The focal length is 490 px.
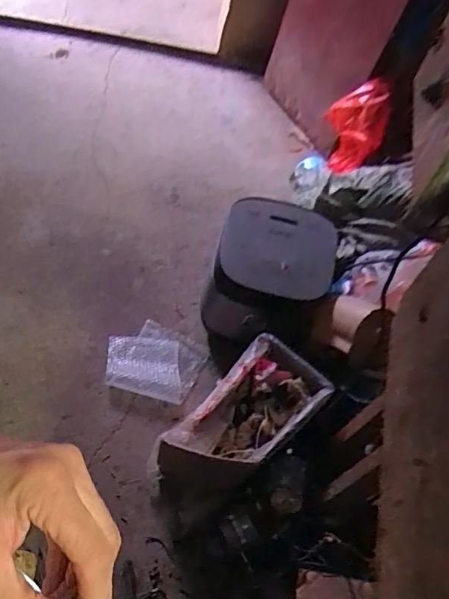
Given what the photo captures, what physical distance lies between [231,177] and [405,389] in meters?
1.317

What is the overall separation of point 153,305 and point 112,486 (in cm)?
51.1

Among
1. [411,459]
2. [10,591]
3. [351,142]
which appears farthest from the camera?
[351,142]

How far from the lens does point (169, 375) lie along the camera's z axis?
3.882 ft

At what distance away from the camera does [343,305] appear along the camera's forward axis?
114.8cm

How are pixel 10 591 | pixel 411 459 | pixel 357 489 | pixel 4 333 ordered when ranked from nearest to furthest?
pixel 10 591 → pixel 411 459 → pixel 357 489 → pixel 4 333

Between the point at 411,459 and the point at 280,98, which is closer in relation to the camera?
the point at 411,459

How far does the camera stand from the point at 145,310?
1.310 m

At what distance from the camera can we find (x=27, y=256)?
4.475 ft

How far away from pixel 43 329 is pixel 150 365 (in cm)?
29.2

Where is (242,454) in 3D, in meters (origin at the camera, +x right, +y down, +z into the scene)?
(0.033, 0.312, 0.974)

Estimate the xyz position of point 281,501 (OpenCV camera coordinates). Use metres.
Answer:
(0.108, 0.396, 0.946)

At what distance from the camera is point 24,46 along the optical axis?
193.1 centimetres

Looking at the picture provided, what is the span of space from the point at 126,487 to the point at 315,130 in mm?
1344

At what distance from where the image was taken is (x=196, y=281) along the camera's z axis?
1.387 metres

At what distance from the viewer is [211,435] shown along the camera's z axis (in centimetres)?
98.0

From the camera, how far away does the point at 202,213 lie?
1610 mm

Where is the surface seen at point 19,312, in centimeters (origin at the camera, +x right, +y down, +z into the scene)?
(-53.0, 3.0, 120.8)

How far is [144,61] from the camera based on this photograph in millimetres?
2003

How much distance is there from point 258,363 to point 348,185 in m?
0.572

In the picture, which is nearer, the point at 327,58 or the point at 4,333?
the point at 4,333

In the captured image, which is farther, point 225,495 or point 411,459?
point 225,495

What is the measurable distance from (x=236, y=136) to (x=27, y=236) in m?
0.814
